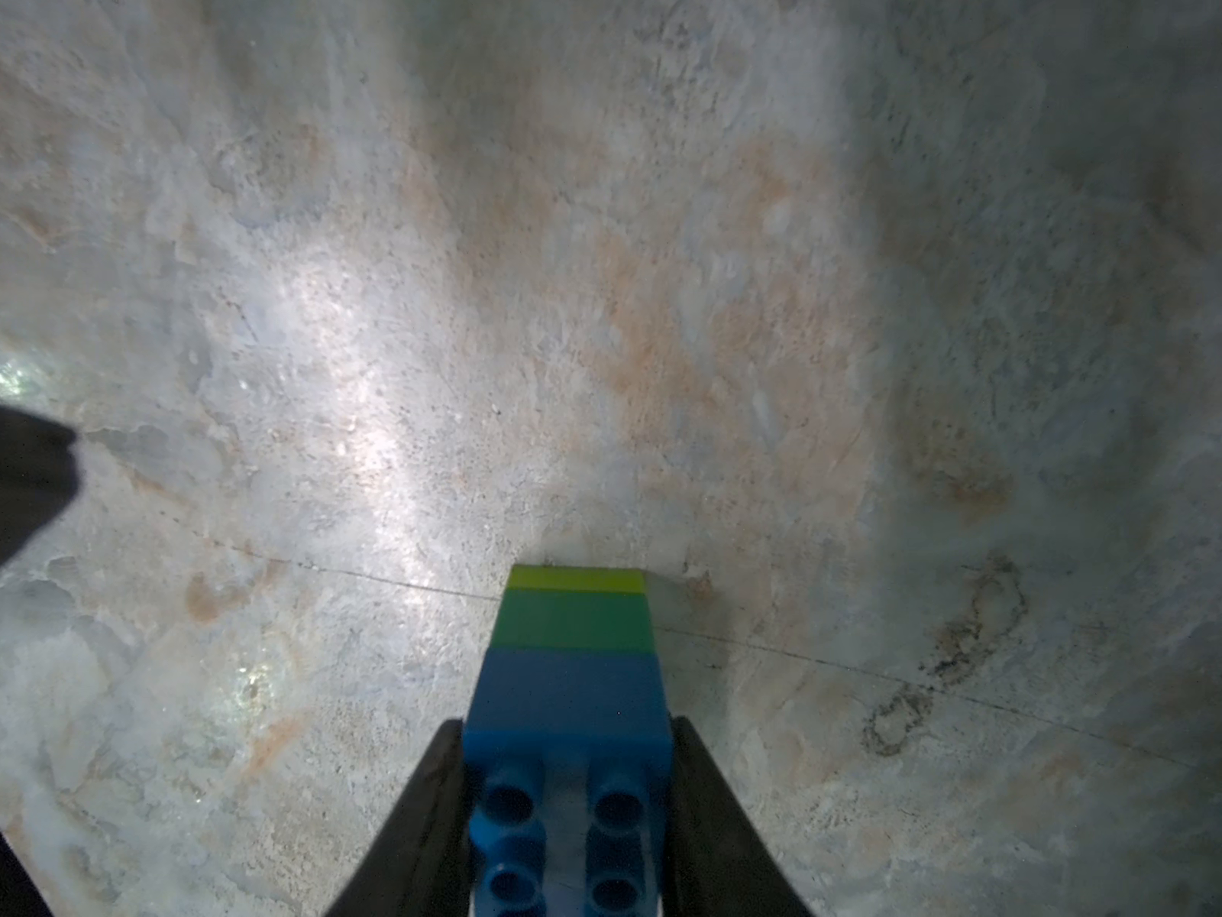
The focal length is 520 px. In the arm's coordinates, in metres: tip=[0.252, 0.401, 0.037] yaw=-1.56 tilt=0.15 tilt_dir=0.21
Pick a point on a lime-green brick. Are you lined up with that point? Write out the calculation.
Lime-green brick: pixel (574, 579)
Going straight down, the gripper lands at: (557, 747)
Gap right in the picture ~ 0.003 m
Gap up in the picture ~ 0.016 m
Picture right, in the arm's axes = (cos(yaw), sin(yaw)) = (cos(-1.56), sin(-1.56)) = (0.011, -1.000)
Picture up, in the arm's axes = (-sin(yaw), cos(yaw)) = (1.000, 0.011)
Move = gap right * picture right + gap up * picture up = 0.003 * (0.011, -1.000) + 0.016 * (1.000, 0.011) = (0.016, -0.003) m
New position = tip + move = (0.252, 0.401) + (0.016, -0.003) = (0.268, 0.398) m
Length of the move = sqrt(0.016**2 + (-0.003)**2) = 0.016 m
Lined up (within 0.02 m)? 0.016 < 0.02, so yes
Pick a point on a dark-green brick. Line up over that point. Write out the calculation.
Dark-green brick: pixel (574, 624)
Going straight down, the gripper lands at: (557, 747)
Gap right in the picture ~ 0.003 m
Gap up in the picture ~ 0.013 m
Picture right, in the arm's axes = (cos(yaw), sin(yaw)) = (cos(-1.56), sin(-1.56)) = (0.011, -1.000)
Picture up, in the arm's axes = (-sin(yaw), cos(yaw)) = (1.000, 0.011)
Move = gap right * picture right + gap up * picture up = 0.003 * (0.011, -1.000) + 0.013 * (1.000, 0.011) = (0.013, -0.003) m
New position = tip + move = (0.252, 0.401) + (0.013, -0.003) = (0.265, 0.398) m
Length of the move = sqrt(0.013**2 + (-0.003)**2) = 0.013 m
Lined up before moving (within 0.02 m)? 0.013 < 0.02, so yes
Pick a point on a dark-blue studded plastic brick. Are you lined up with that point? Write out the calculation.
Dark-blue studded plastic brick: pixel (566, 688)
Going straight down, the gripper lands at: (557, 747)
Gap right in the picture ~ 0.001 m
Gap up in the picture ~ 0.012 m
Picture right, in the arm's axes = (cos(yaw), sin(yaw)) = (cos(-1.56), sin(-1.56)) = (0.011, -1.000)
Picture up, in the arm's axes = (-sin(yaw), cos(yaw)) = (1.000, 0.011)
Move = gap right * picture right + gap up * picture up = 0.001 * (0.011, -1.000) + 0.012 * (1.000, 0.011) = (0.012, -0.001) m
New position = tip + move = (0.252, 0.401) + (0.012, -0.001) = (0.264, 0.400) m
Length of the move = sqrt(0.012**2 + (-0.001)**2) = 0.012 m
Lined up (within 0.02 m)? 0.012 < 0.02, so yes
